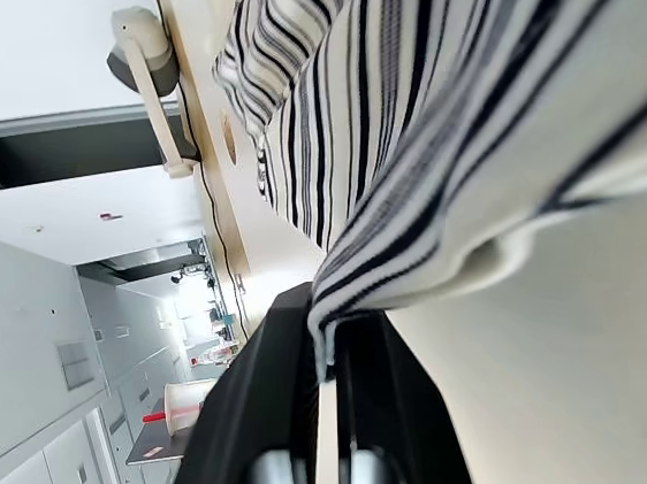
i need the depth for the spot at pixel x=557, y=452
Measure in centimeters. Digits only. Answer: 6.8
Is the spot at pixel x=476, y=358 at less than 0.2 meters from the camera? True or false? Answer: true
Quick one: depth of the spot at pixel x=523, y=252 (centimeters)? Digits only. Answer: 6.7
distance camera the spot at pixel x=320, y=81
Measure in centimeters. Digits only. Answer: 11.8
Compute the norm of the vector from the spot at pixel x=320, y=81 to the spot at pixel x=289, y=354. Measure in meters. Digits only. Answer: 0.091
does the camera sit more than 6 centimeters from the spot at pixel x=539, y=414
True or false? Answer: true
